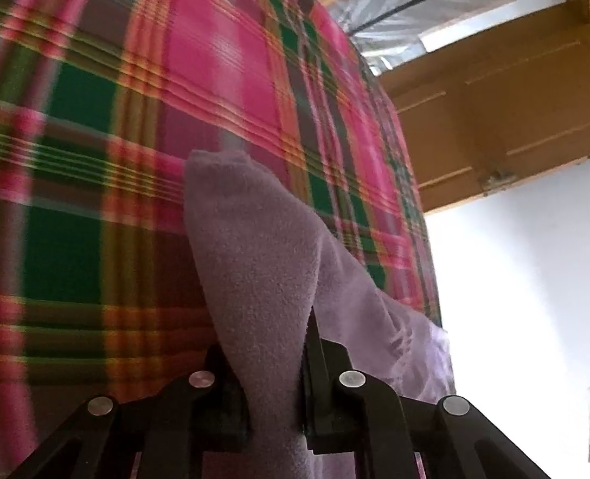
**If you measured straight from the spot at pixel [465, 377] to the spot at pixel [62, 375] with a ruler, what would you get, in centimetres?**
172.7

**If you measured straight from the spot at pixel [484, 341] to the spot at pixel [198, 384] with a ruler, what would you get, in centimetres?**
168.0

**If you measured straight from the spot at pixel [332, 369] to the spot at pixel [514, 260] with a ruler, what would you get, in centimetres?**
166.1

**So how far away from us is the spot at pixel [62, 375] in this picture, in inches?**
3.7

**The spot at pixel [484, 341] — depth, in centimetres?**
138.8

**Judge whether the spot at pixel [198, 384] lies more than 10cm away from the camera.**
Nope.

